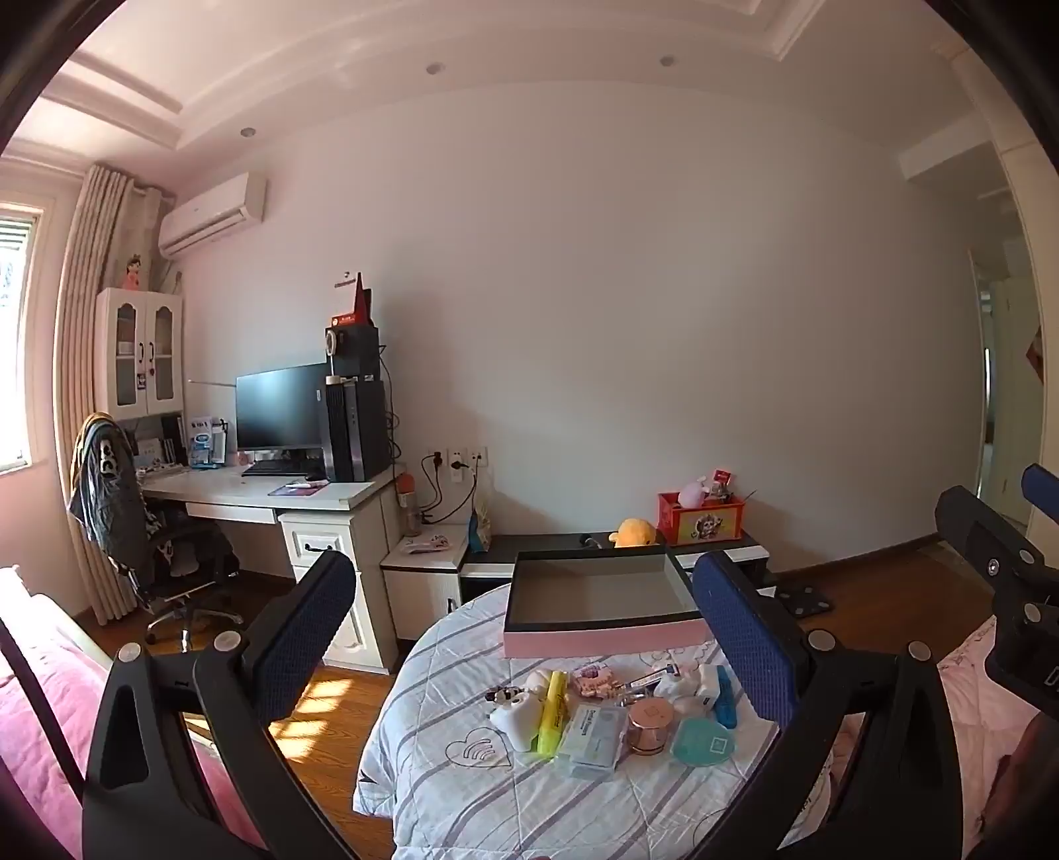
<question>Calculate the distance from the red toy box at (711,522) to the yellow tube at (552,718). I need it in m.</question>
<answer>1.328 m</answer>
